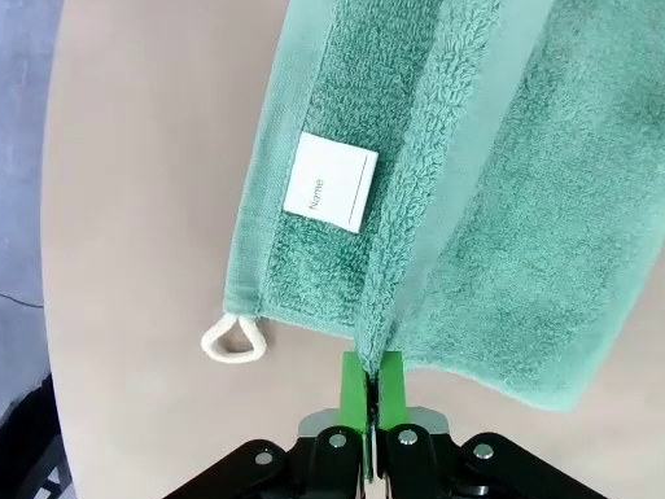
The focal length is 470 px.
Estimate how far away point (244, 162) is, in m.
0.178
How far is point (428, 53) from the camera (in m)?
0.157
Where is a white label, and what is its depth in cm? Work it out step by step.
Position in the image: (329, 184)
Endpoints: (320, 220), (340, 143)
Size in pixels = sqrt((340 - 320)^2 + (220 - 143)^2) = 80 px
Actual size: about 3.1 cm
Distance from the camera = focal length * actual size / size in pixels = 470 * 3.1 / 80 = 18.2 cm
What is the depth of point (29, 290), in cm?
126.1
